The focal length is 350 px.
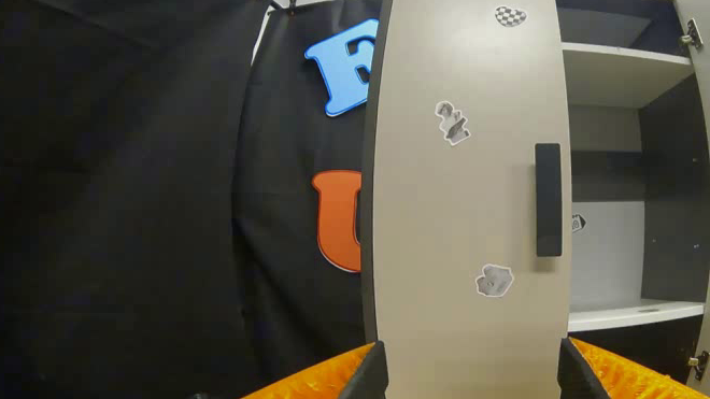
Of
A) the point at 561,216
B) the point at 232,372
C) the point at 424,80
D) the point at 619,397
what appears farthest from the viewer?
the point at 232,372

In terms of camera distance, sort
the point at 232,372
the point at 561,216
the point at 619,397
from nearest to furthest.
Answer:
1. the point at 619,397
2. the point at 561,216
3. the point at 232,372

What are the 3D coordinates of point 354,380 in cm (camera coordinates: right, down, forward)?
(-0.6, 7.6, 11.5)

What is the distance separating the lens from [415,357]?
406 mm

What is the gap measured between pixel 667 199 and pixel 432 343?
0.507 m

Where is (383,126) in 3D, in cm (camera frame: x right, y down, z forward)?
(3.3, -10.4, 42.9)

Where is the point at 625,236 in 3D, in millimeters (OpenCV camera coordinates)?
(549, 92, 546)

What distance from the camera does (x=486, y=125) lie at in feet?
1.272

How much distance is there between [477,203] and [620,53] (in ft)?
1.092

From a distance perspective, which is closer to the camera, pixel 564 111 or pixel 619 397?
pixel 619 397

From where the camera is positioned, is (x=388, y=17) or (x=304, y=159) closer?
(x=388, y=17)

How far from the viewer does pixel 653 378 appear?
69mm

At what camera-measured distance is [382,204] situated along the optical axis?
1.391ft

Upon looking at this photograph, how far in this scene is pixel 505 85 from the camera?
38.3 centimetres

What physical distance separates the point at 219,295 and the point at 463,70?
80.6cm

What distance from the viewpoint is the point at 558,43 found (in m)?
0.360

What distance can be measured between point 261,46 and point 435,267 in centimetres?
101.3

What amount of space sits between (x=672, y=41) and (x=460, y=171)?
461mm

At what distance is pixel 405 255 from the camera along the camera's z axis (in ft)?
1.357

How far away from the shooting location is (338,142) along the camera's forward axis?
954 millimetres

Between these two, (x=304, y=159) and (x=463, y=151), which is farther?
(x=304, y=159)

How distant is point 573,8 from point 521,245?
0.489 meters

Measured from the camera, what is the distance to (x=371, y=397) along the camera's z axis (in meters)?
0.123
